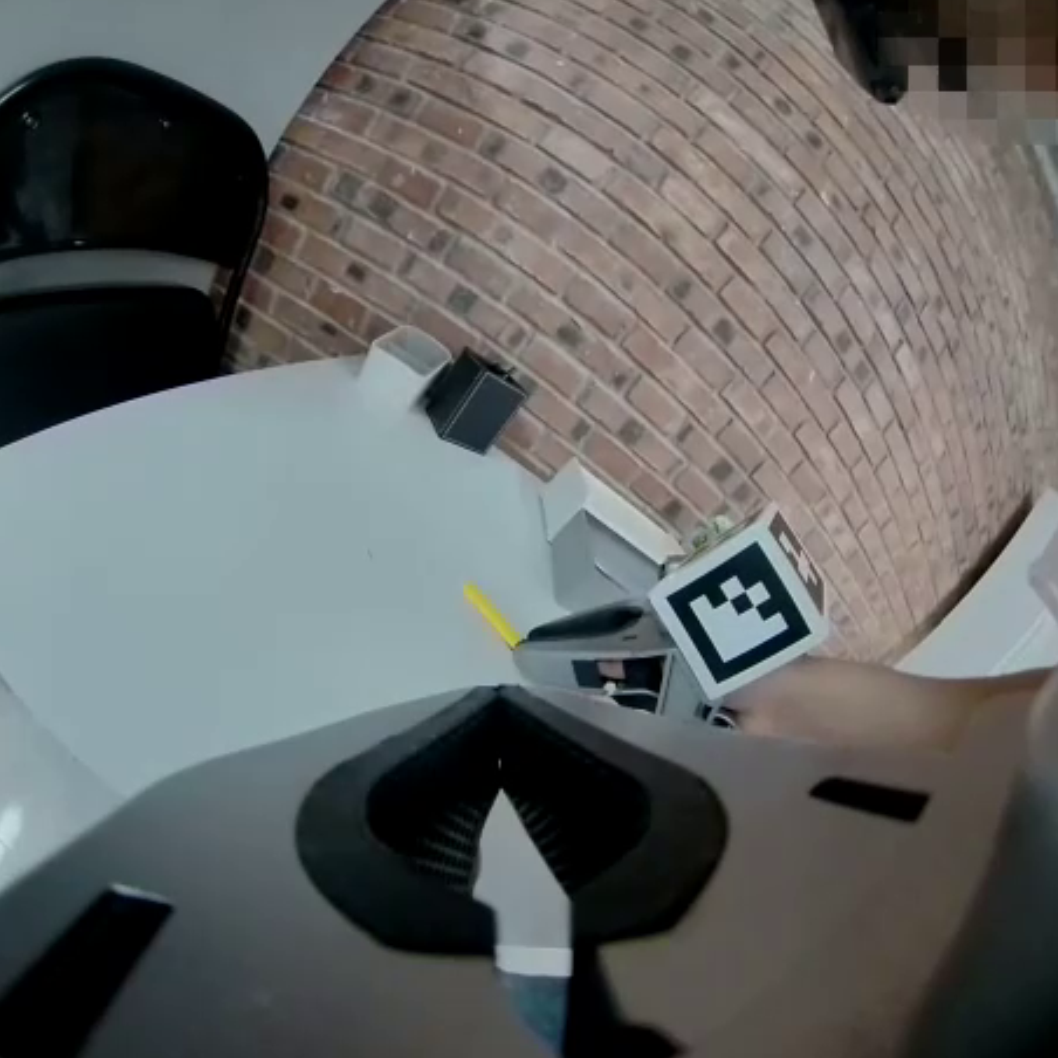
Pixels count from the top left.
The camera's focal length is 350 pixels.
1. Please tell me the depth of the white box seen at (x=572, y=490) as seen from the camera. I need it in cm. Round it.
about 48 cm
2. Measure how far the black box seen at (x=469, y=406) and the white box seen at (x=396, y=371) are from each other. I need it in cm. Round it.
about 11 cm
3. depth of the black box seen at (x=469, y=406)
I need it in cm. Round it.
about 47 cm
